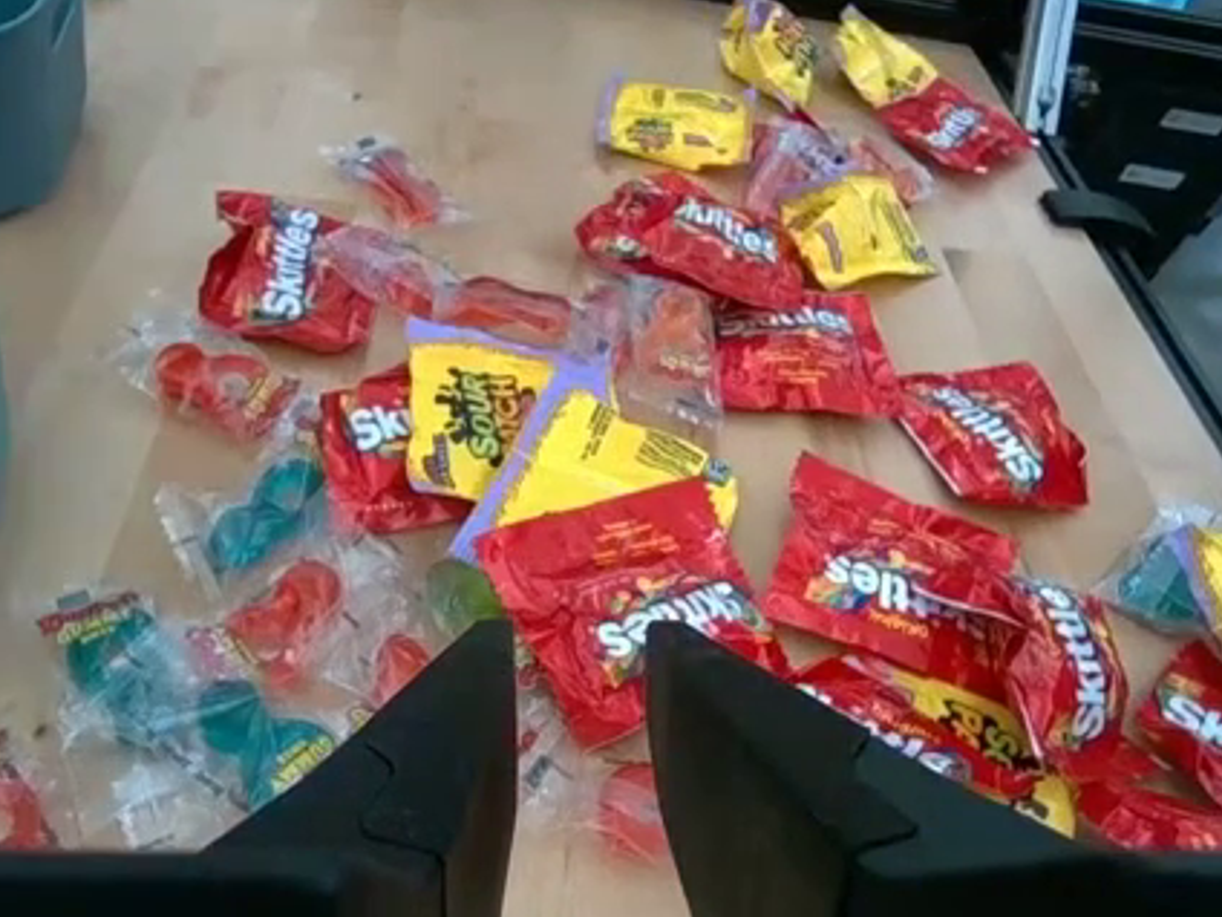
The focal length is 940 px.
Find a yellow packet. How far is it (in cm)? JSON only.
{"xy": [678, 128], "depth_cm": 47.6}
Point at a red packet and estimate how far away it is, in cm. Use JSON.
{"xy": [275, 295], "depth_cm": 34.8}
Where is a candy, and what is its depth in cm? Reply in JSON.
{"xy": [984, 425], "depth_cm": 35.7}
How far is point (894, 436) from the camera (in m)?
0.363
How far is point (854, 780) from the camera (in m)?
0.068
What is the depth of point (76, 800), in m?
0.231
